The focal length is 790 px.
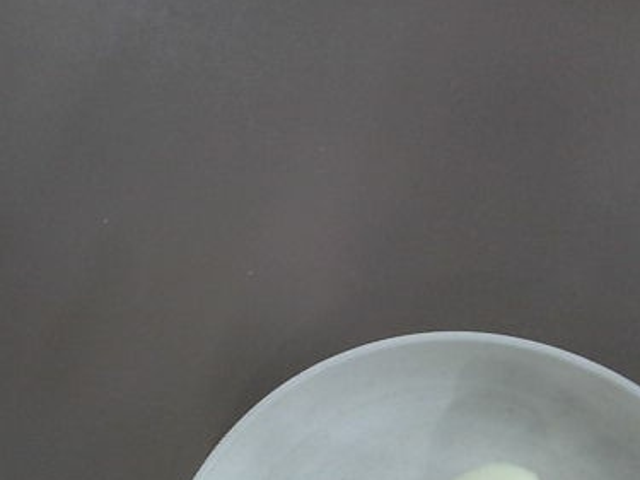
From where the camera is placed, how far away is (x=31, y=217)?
370mm

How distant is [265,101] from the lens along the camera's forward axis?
34.8 centimetres

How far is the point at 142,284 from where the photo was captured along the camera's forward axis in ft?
1.10

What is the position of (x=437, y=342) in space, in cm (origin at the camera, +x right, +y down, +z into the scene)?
(3.9, 3.4, 25.9)

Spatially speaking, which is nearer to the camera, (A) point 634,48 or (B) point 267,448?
(B) point 267,448

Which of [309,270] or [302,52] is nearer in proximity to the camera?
[309,270]

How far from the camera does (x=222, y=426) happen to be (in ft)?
0.98

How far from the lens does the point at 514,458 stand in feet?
0.84

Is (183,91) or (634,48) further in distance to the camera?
(183,91)

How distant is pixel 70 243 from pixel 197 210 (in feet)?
0.21

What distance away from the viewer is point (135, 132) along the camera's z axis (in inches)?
14.44

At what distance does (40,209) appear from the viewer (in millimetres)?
370

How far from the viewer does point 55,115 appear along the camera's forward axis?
1.273ft

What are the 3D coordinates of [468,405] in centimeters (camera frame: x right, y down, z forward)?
(5.0, 5.6, 26.3)

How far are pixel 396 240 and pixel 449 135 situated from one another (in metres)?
0.05

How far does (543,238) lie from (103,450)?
0.19 meters

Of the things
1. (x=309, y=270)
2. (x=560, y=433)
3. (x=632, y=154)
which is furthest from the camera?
(x=309, y=270)

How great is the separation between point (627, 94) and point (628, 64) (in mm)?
13

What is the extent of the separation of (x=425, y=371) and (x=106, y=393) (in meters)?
0.14

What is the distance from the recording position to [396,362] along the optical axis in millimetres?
264

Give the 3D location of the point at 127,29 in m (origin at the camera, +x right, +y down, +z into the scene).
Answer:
(-0.095, -0.104, 0.393)

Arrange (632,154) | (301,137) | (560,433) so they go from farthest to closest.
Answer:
(301,137), (632,154), (560,433)

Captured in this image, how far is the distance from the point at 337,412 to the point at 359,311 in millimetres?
44
